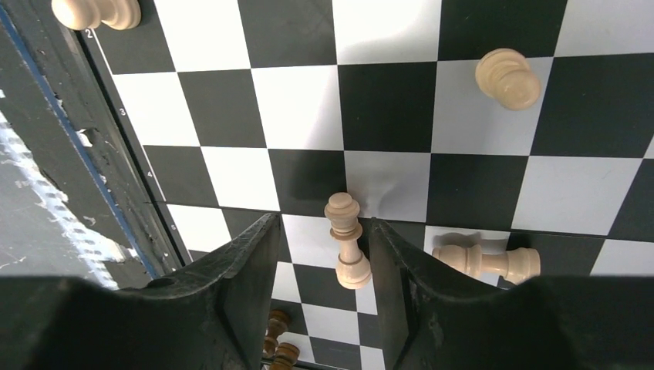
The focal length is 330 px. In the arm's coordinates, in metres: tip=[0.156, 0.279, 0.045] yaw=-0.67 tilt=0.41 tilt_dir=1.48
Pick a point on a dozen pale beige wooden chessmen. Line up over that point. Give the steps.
Dozen pale beige wooden chessmen: pixel (342, 208)
Where the gripper would land: (324, 218)
Gap right in the image ~ 0.008 m
Gap up in the image ~ 0.006 m
Image right, in the arm's axes = (cos(yaw), sin(yaw)) = (cos(-0.67), sin(-0.67)) = (0.784, -0.621)
Image up, in the arm's axes = (-sin(yaw), cos(yaw)) = (0.621, 0.784)
Move = gap right * image right + gap up * image up = 0.008 * (0.784, -0.621) + 0.006 * (0.621, 0.784) = (0.010, 0.000) m
Target = tip + move = (0.156, 0.279) + (0.010, 0.000) = (0.166, 0.279) m
Distance to move = sqrt(0.010**2 + 0.000**2) = 0.010 m
Lined up to begin with (within 0.02 m)? 0.010 < 0.02, so yes
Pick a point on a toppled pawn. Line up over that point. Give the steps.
Toppled pawn: pixel (278, 319)
Where the gripper would land: (324, 218)
Gap right in the image ~ -0.034 m
Gap up in the image ~ -0.094 m
Image right, in the arm's axes = (cos(yaw), sin(yaw)) = (cos(-0.67), sin(-0.67)) = (0.784, -0.621)
Image up, in the arm's axes = (-sin(yaw), cos(yaw)) = (0.621, 0.784)
Move = gap right * image right + gap up * image up = -0.034 * (0.784, -0.621) + (-0.094) * (0.621, 0.784) = (-0.085, -0.053) m
Target = tip + move = (0.156, 0.279) + (-0.085, -0.053) = (0.071, 0.226) m
Distance to move = sqrt((-0.085)**2 + (-0.053)**2) = 0.100 m
Lined up to begin with (within 0.02 m)? 0.100 >= 0.02, so no
